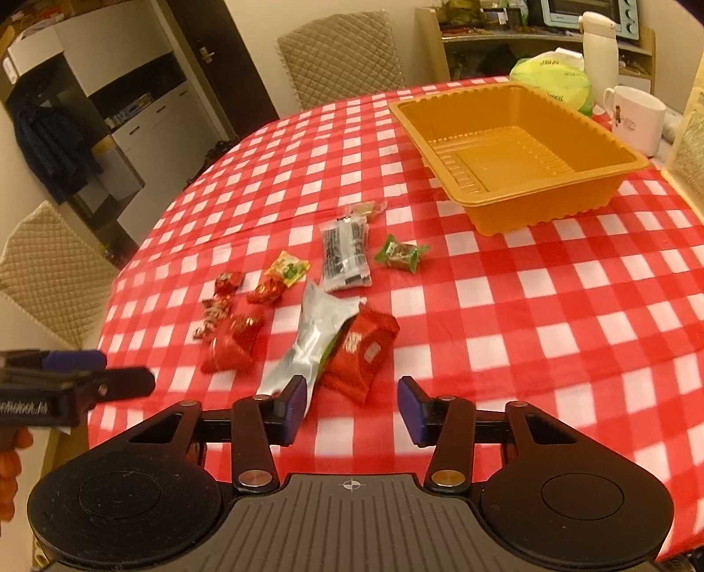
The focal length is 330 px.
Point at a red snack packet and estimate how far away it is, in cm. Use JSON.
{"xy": [357, 358], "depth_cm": 22.2}
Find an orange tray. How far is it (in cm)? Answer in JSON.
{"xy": [522, 159], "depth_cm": 34.2}
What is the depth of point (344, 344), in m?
0.235
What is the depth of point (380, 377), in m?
0.235
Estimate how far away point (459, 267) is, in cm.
27.4
